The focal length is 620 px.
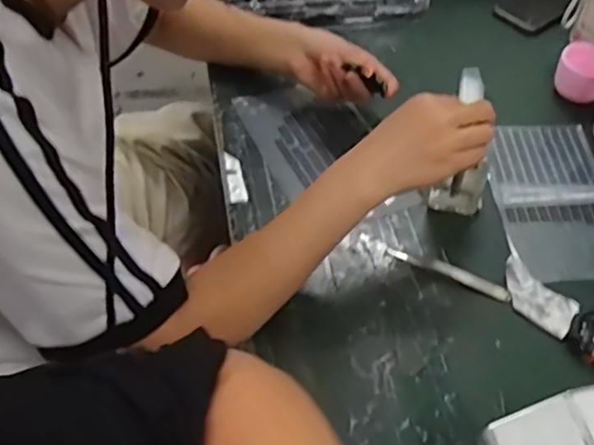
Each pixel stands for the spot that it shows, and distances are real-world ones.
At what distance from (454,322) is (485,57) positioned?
0.47 m

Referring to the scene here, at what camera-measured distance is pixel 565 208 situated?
636 millimetres

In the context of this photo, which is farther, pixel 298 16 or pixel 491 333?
pixel 298 16

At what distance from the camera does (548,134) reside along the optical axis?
713 millimetres

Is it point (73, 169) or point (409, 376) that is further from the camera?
point (409, 376)

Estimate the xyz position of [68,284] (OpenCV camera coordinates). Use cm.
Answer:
(-16.2, 4.6, 47.3)

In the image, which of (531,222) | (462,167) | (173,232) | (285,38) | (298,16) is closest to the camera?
(462,167)

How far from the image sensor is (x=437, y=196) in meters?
0.64

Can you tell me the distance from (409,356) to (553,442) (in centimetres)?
19.9

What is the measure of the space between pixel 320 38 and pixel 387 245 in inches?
10.37

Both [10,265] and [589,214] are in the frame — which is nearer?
[10,265]

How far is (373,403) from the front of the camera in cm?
50.3

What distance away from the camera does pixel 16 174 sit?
0.44 m

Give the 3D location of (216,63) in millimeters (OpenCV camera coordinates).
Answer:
(-99, -201, 822)

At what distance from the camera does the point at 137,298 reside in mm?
497

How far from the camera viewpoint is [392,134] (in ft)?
1.65

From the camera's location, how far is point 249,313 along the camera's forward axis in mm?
523

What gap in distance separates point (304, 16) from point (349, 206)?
1.459ft

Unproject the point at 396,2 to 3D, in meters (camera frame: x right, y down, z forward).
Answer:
(0.141, -0.307, 0.871)

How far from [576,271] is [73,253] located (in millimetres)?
457

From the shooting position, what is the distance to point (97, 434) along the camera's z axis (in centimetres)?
29.3

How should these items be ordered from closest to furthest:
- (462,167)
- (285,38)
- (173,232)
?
1. (462,167)
2. (285,38)
3. (173,232)

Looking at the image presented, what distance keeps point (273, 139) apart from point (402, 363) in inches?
12.74
